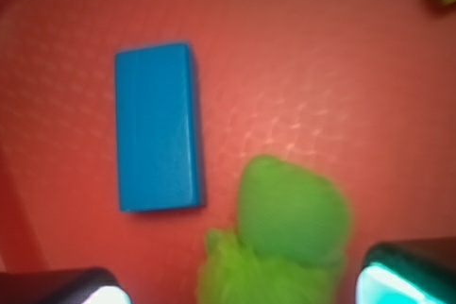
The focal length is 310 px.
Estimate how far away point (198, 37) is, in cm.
12.5
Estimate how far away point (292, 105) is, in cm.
12.1
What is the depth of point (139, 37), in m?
0.127
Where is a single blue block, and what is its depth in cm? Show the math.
Location: (158, 126)
Opposite edges: (154, 46), (161, 209)
Apparent span = sqrt((161 - 154)^2 + (209 - 46)^2) = 163 px
Actual span: about 6.0 cm
Depth = focal length * actual span / apparent span = 310 * 6.0 / 163 = 11.4 cm
